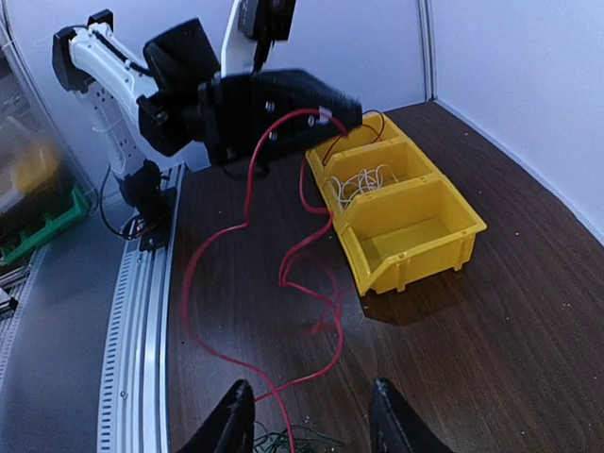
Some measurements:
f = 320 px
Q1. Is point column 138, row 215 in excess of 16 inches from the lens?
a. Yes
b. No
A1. a.

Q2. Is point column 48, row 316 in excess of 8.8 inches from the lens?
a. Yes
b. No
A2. a.

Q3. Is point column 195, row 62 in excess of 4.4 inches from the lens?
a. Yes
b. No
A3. a.

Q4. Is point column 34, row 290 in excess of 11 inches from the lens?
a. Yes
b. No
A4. a.

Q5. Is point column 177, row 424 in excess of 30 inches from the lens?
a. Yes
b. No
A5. b.

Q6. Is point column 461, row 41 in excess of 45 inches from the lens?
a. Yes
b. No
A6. b.

